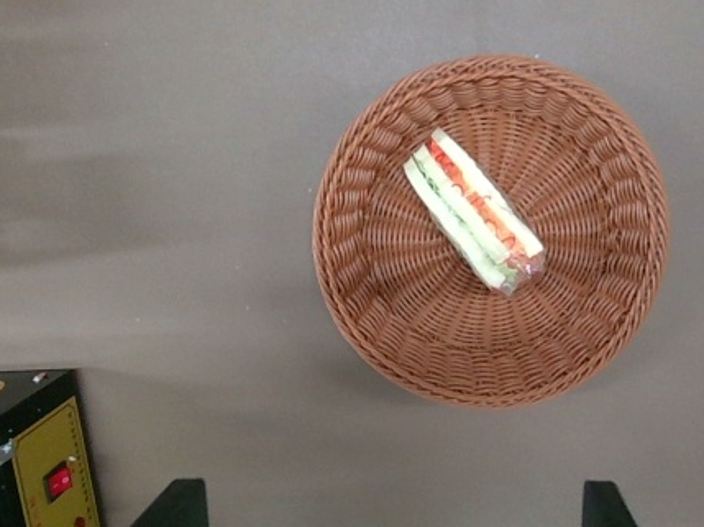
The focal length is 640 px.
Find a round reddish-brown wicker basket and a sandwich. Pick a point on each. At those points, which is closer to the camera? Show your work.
Round reddish-brown wicker basket: at (361, 311), depth ≈ 55.5 cm
Sandwich: at (471, 212), depth ≈ 47.5 cm
Depths: 47.5 < 55.5
Closer: sandwich
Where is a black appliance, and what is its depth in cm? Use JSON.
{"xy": [17, 458], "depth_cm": 51.0}
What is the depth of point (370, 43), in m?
0.539
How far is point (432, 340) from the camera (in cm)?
58.4
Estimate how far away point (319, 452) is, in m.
0.625
